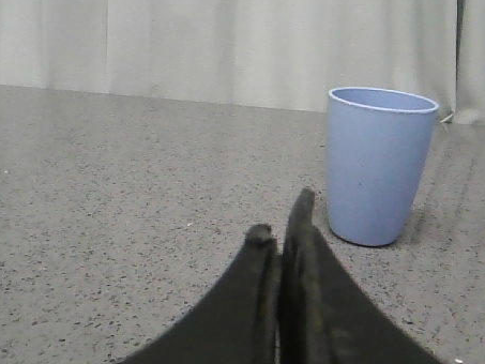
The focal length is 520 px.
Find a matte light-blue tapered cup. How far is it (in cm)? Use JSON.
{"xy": [377, 164], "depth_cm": 35.5}
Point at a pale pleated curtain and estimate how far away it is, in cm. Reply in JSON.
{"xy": [214, 5], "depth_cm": 74.6}
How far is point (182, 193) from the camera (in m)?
0.45
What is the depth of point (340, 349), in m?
0.07
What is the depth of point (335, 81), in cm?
79.2
